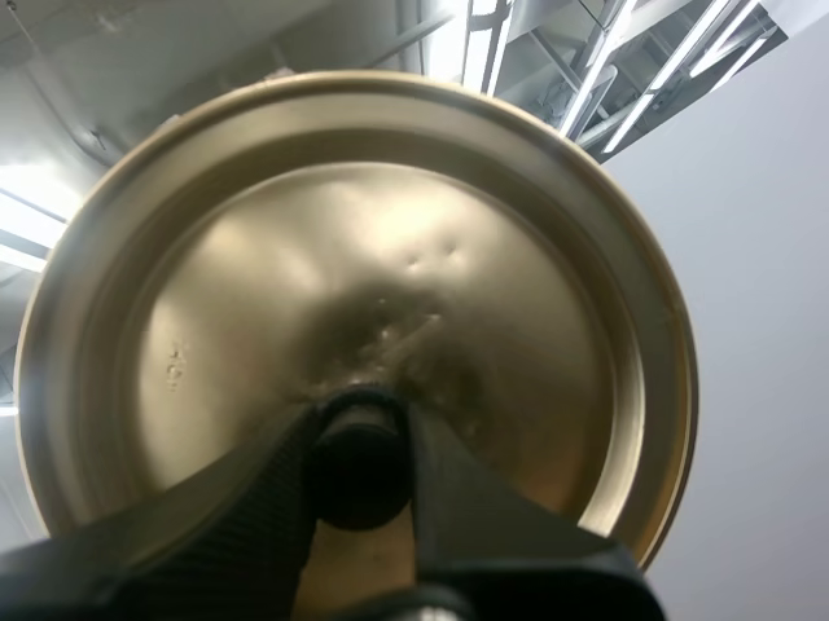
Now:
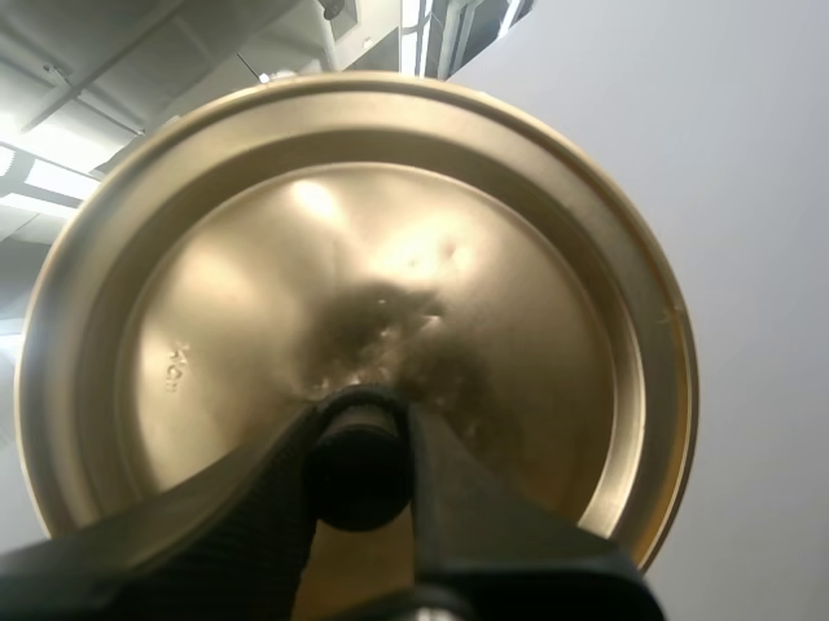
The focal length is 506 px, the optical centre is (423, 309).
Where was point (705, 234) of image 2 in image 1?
[748, 392]
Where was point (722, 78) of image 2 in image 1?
[761, 246]
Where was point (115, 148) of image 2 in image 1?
hidden
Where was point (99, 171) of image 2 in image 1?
hidden
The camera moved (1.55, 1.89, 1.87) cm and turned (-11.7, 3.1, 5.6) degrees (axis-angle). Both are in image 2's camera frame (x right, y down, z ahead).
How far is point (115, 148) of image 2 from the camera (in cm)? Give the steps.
In image 1: hidden, so can't triangulate
Estimated depth ≈ 211.6 cm
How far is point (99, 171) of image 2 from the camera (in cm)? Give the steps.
In image 1: hidden, so can't triangulate
Estimated depth ≈ 216.2 cm
